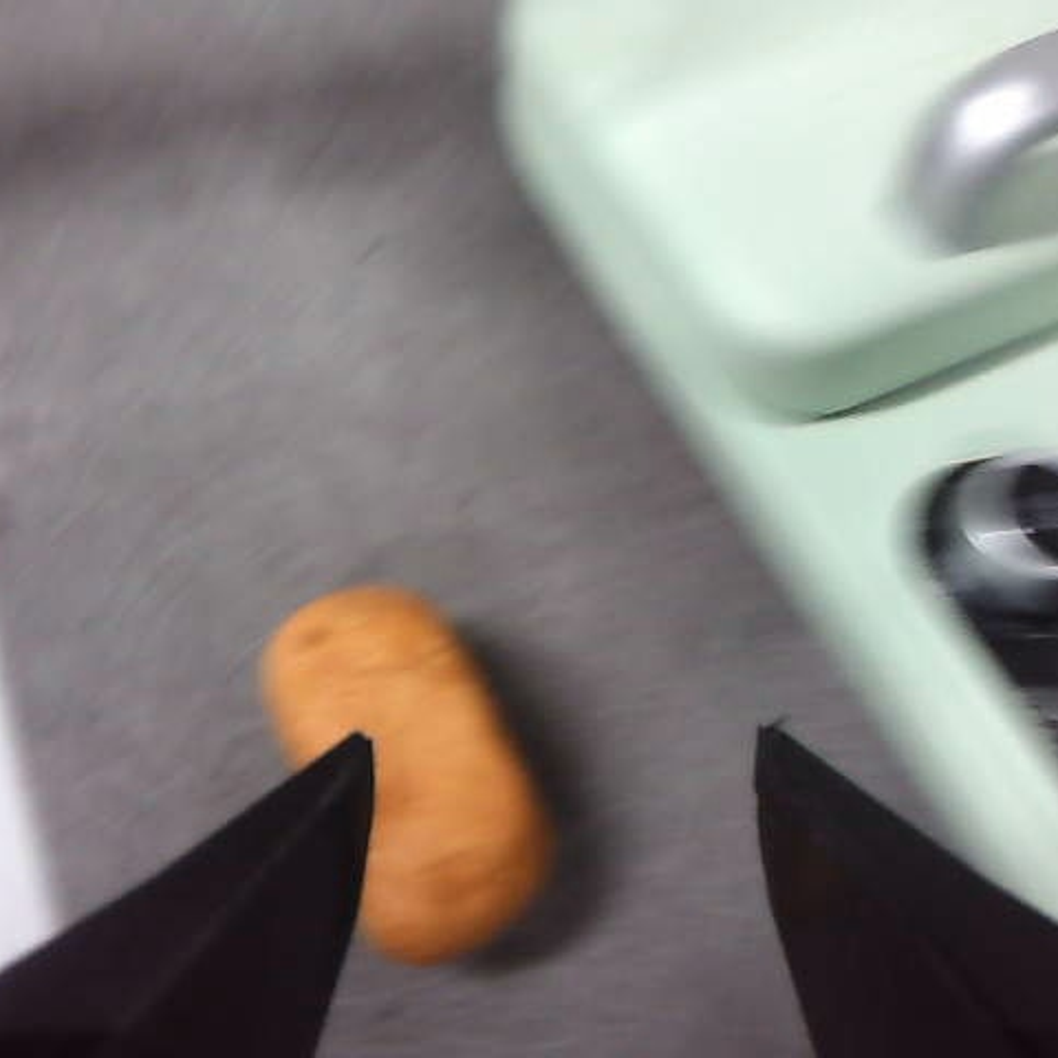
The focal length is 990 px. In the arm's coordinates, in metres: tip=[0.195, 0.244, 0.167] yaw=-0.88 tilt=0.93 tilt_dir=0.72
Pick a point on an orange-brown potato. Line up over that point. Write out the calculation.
Orange-brown potato: at (371, 662)
Where the gripper would land: (582, 953)
Gap right in the picture: about -0.050 m
Gap up in the picture: about 0.058 m
Picture right, in the arm's axes = (cos(yaw), sin(yaw)) = (cos(-0.88), sin(-0.88)) = (0.637, -0.771)
Picture up, in the arm's axes = (-sin(yaw), cos(yaw)) = (0.771, 0.637)
Move = gap right * picture right + gap up * picture up = -0.050 * (0.637, -0.771) + 0.058 * (0.771, 0.637) = (0.013, 0.075) m
Target = tip + move = (0.195, 0.244) + (0.013, 0.075) = (0.208, 0.319) m
Distance to move = sqrt(0.013^2 + 0.075^2) = 0.076 m
Lined up already (within 0.02 m)? 0.076 >= 0.02, so no
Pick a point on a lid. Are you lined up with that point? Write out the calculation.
Lid: at (889, 188)
Where the gripper would land: (582, 953)
Gap right in the picture: about 0.075 m
Gap up in the picture: about 0.155 m
Picture right, in the arm's axes = (cos(yaw), sin(yaw)) = (cos(-0.88), sin(-0.88)) = (0.637, -0.771)
Picture up, in the arm's axes = (-sin(yaw), cos(yaw)) = (0.771, 0.637)
Move = gap right * picture right + gap up * picture up = 0.075 * (0.637, -0.771) + 0.155 * (0.771, 0.637) = (0.167, 0.041) m
Target = tip + move = (0.195, 0.244) + (0.167, 0.041) = (0.362, 0.285) m
Distance to move = sqrt(0.167^2 + 0.041^2) = 0.172 m
Lined up (within 0.02 m)? 0.172 >= 0.02, so no
